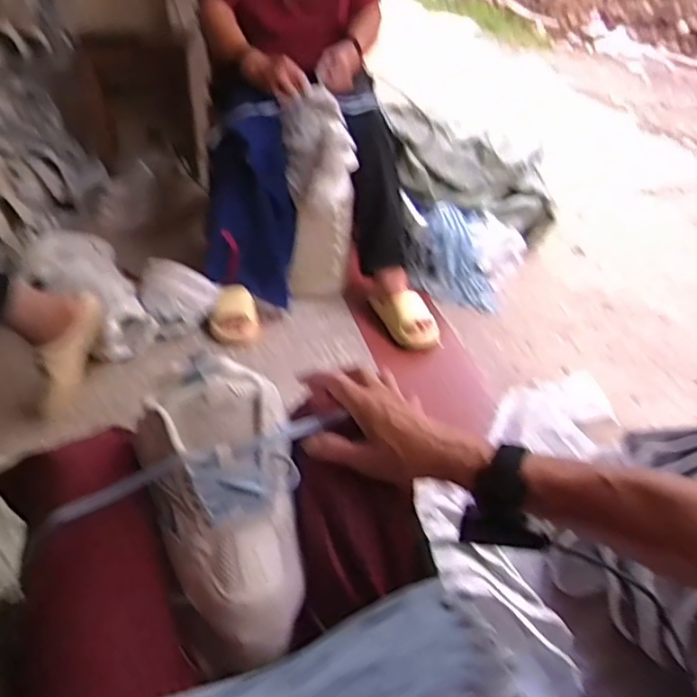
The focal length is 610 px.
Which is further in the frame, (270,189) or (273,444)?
(270,189)

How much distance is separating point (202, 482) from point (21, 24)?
161.1 centimetres

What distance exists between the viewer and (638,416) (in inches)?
53.20

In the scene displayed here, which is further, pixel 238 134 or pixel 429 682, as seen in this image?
pixel 238 134

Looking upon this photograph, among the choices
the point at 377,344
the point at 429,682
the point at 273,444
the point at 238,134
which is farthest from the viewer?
the point at 377,344

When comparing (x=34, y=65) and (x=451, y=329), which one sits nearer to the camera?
(x=451, y=329)

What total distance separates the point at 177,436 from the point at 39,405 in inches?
32.56

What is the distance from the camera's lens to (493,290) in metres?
1.572

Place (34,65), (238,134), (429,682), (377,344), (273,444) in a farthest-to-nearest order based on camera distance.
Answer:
1. (34,65)
2. (377,344)
3. (238,134)
4. (273,444)
5. (429,682)

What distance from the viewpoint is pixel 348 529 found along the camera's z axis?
1.623 ft

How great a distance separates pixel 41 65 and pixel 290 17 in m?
0.763

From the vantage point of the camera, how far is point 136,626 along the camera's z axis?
0.449 metres

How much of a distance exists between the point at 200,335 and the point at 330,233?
1.218 feet

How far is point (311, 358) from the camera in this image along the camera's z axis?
4.348ft

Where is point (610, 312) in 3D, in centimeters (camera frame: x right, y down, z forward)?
(70.3, -9.8, 163.8)

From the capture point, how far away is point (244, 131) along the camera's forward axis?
4.129 feet

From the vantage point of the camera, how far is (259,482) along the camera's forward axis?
498 millimetres

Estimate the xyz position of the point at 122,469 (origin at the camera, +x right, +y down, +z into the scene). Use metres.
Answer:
(-0.189, 0.101, 0.510)

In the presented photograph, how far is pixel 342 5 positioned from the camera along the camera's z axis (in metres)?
1.404

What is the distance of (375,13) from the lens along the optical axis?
4.755 ft

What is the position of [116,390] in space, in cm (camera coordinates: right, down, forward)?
(-47.1, 8.5, 123.9)

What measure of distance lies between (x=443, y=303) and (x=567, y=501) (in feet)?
3.634

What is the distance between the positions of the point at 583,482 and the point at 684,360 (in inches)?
53.08
